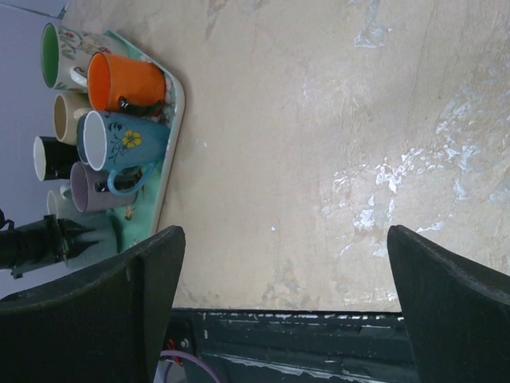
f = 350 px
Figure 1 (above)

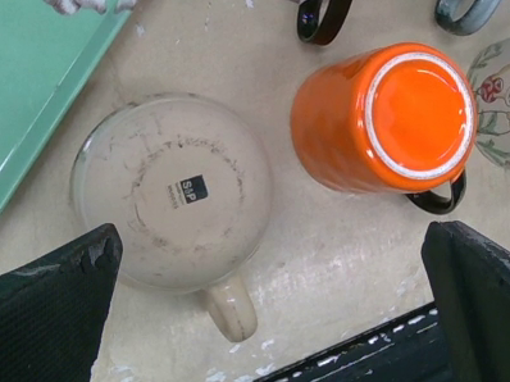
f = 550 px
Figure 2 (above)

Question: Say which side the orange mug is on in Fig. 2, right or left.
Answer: right

